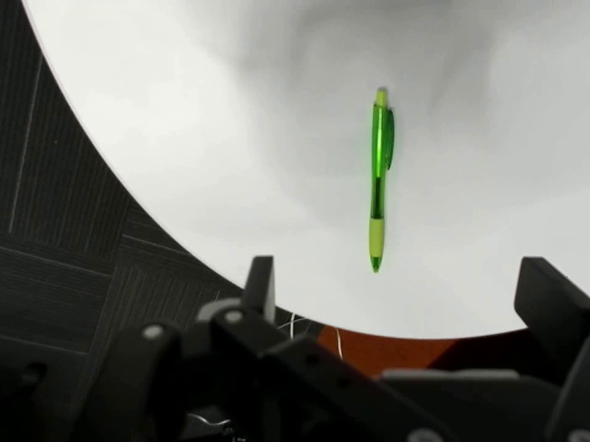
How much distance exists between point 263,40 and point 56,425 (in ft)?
5.05

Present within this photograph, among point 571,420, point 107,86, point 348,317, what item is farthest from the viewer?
point 348,317

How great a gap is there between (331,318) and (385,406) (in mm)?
319

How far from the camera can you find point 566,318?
0.416 ft

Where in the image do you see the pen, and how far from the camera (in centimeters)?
(377, 185), 32.7 centimeters

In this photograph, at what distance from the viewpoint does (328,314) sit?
38.7cm

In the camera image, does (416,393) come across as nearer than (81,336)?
Yes

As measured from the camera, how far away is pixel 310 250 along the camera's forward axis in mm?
353

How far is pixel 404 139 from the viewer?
0.32 meters

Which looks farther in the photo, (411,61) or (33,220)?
(33,220)

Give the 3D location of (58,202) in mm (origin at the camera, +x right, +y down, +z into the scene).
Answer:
(-536, -41, 1041)

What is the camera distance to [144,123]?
29.2 cm

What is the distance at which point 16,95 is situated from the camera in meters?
0.92

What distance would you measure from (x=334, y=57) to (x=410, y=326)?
0.811ft

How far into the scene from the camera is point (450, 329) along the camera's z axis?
1.357 ft

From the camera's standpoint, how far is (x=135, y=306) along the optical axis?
120.3 centimetres

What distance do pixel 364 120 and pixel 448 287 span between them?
0.17 metres

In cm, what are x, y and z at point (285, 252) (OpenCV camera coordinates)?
(-0.7, 2.4, 35.2)
